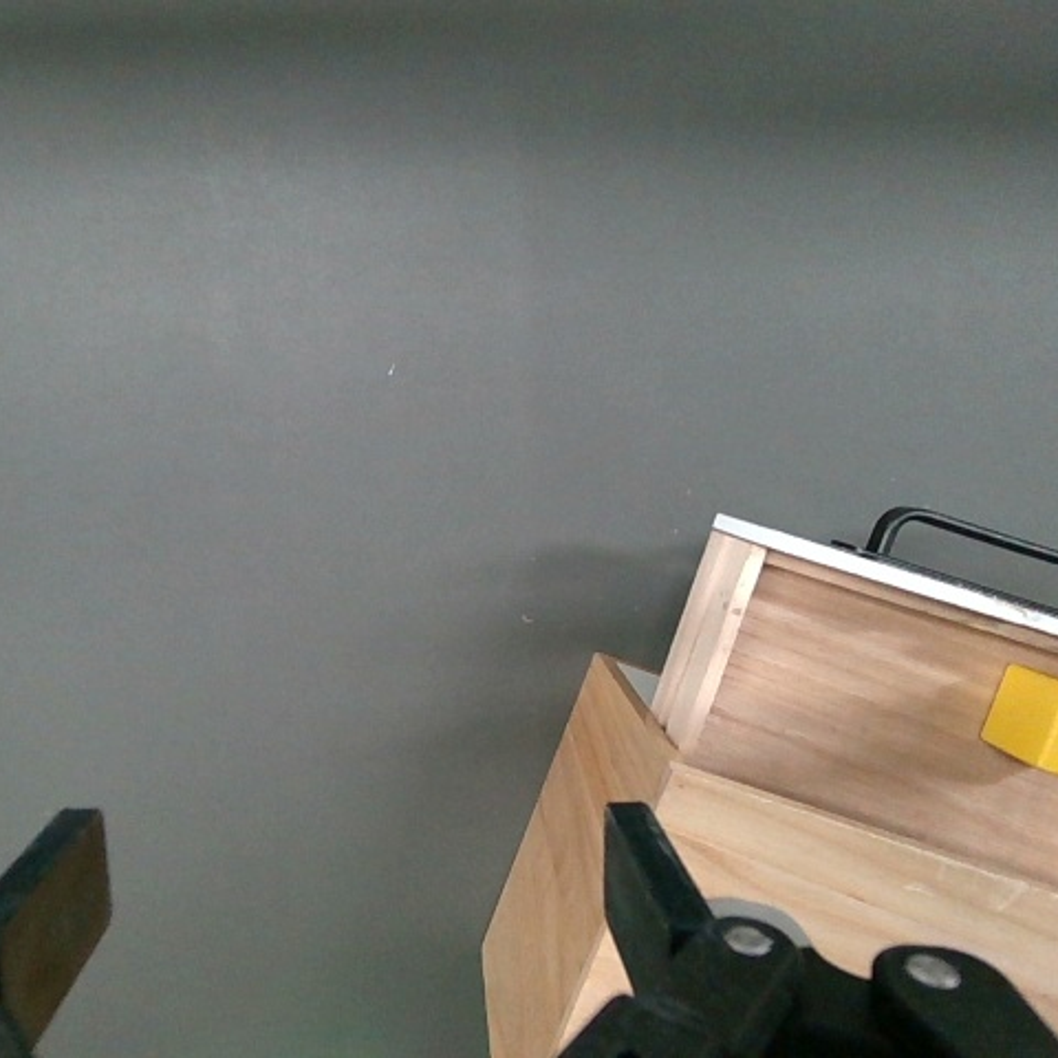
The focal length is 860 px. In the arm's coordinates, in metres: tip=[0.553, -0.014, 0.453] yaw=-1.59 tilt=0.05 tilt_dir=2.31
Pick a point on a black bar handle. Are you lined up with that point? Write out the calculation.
Black bar handle: at (882, 534)
Going straight down, the gripper lands at: (422, 546)
Error right in the picture ≈ 0.253 m
Error up in the picture ≈ 0.021 m
Picture right, in the arm's axes = (cos(yaw), sin(yaw)) = (cos(-1.59), sin(-1.59)) = (-0.019, -1.000)
Picture up, in the arm's axes = (-sin(yaw), cos(yaw)) = (1.000, -0.019)
Move = error right × picture right + error up × picture up = 0.253 × (-0.019, -1.000) + 0.021 × (1.000, -0.019) = (0.016, -0.253) m
Goal = tip + move = (0.553, -0.014) + (0.016, -0.253) = (0.569, -0.267) m
Distance to move = √(0.016² + (-0.253)²) = 0.254 m
Lined up (within 0.02 m)? 0.254 ≥ 0.02, so no
